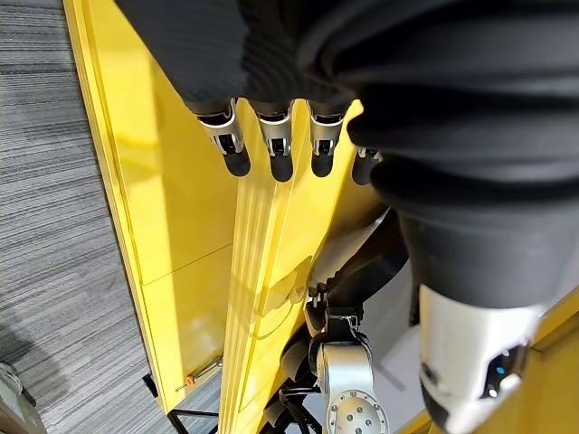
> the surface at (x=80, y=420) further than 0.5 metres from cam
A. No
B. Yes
B.
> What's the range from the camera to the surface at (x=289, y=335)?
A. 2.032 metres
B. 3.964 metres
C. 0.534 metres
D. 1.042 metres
C.
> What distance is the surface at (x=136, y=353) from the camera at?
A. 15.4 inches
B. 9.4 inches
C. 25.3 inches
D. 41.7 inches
D.
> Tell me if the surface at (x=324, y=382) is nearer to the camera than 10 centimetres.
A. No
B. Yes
A.
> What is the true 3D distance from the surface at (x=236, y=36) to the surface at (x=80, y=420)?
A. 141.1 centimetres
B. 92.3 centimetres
A.
